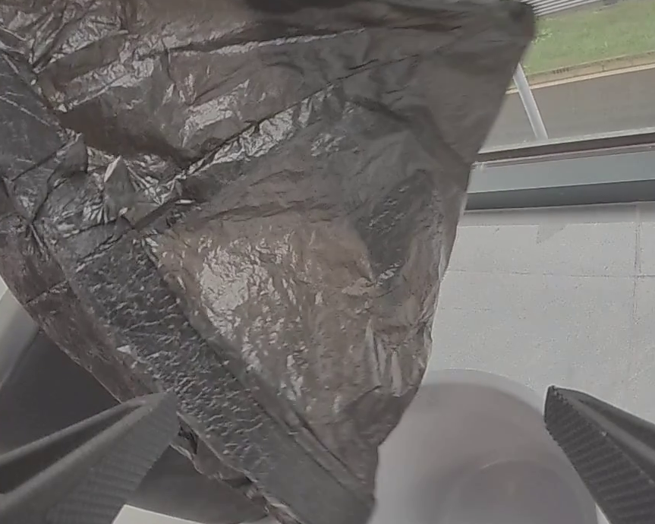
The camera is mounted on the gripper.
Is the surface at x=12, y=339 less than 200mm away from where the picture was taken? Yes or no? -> no
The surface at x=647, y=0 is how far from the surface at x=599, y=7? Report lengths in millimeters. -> 64mm
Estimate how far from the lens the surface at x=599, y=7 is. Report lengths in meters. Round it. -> 0.36m
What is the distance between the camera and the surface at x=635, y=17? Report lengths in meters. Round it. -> 0.35m
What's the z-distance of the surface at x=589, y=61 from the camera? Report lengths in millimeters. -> 445mm
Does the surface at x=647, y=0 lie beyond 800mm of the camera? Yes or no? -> no
